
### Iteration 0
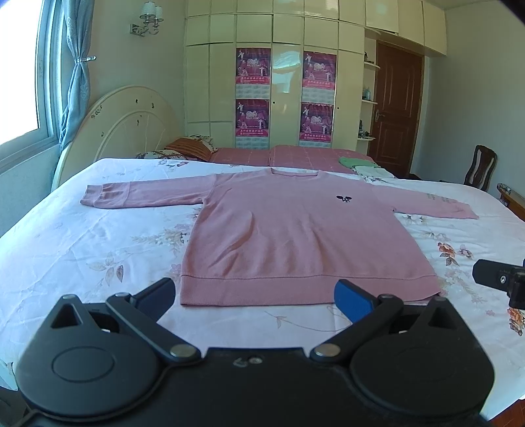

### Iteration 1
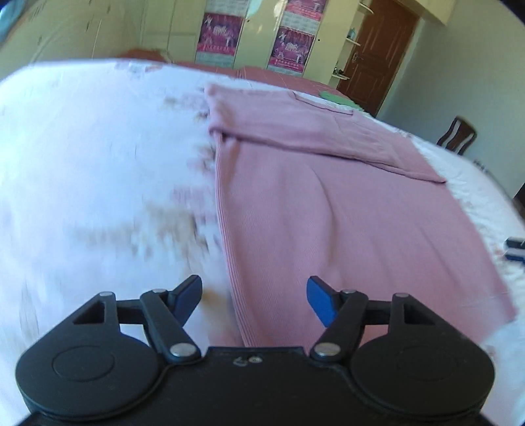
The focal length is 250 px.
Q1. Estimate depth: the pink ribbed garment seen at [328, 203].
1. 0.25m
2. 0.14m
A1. 1. 0.25m

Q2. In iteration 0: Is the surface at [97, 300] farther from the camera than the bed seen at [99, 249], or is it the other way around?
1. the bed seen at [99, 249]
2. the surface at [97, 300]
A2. 1. the bed seen at [99, 249]

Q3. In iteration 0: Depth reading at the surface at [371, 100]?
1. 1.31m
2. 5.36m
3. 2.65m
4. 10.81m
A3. 3. 2.65m

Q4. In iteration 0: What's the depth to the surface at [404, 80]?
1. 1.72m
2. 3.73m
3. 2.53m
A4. 3. 2.53m

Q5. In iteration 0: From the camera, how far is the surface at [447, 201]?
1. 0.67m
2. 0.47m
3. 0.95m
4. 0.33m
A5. 1. 0.67m

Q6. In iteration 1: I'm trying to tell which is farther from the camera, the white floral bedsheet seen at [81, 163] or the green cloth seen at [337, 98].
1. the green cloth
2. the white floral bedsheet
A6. 1. the green cloth

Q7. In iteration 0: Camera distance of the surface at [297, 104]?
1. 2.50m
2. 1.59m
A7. 1. 2.50m

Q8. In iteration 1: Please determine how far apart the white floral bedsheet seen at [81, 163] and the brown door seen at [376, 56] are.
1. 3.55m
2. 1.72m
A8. 1. 3.55m

